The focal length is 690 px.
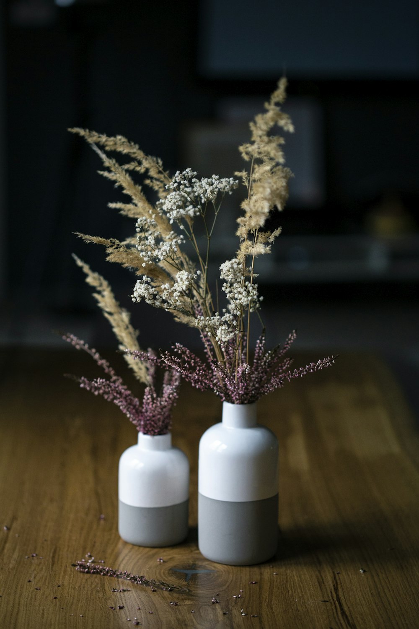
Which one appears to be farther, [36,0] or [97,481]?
[36,0]

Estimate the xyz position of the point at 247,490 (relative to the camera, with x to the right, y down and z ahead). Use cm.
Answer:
(5, 24, 94)

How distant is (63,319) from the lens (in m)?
5.13

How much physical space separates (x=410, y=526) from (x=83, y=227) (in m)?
5.06

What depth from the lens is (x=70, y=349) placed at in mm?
2143

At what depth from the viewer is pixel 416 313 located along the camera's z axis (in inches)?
217

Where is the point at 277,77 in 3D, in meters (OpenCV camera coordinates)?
(0.57, -1.98, 5.73)

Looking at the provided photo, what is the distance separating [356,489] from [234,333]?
51 cm

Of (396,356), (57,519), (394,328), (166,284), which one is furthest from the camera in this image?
(394,328)

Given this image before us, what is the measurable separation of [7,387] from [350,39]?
494 cm

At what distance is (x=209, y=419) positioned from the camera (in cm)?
155

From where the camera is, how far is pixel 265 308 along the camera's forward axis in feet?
18.5

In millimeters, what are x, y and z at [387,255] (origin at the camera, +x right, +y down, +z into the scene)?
(1384, -461, 5336)

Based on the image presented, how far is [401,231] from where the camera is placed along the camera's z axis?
5.66m

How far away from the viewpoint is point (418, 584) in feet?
3.03

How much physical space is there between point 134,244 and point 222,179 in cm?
17

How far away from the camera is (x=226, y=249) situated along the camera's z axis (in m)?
5.23

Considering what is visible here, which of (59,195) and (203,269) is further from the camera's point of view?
(59,195)

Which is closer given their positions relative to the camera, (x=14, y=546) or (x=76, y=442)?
(x=14, y=546)

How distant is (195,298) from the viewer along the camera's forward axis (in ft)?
3.23

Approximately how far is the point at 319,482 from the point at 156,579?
447mm

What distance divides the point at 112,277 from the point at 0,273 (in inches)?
37.4

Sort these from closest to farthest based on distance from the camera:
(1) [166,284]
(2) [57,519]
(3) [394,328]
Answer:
1. (1) [166,284]
2. (2) [57,519]
3. (3) [394,328]
